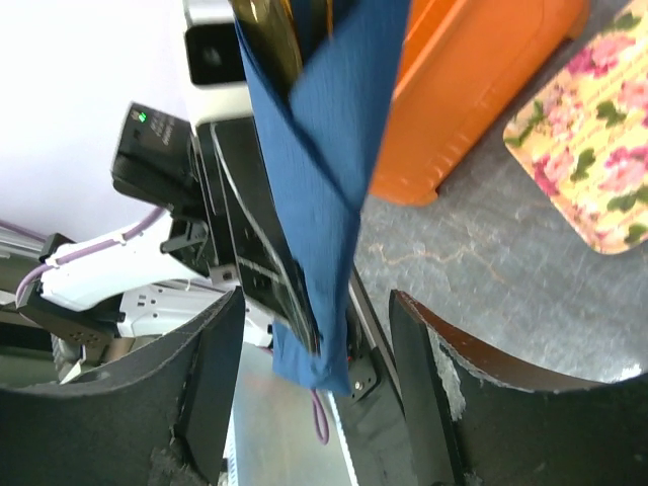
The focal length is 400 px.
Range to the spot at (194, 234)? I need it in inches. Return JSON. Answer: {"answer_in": 13.3}
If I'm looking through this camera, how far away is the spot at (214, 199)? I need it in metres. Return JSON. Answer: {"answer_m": 0.219}
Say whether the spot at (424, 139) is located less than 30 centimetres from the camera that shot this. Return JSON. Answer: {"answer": false}
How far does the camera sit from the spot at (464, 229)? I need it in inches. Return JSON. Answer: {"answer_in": 20.0}
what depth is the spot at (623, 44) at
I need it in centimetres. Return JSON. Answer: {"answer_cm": 40.0}
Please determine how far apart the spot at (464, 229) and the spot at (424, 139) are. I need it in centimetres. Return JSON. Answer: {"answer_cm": 12.6}
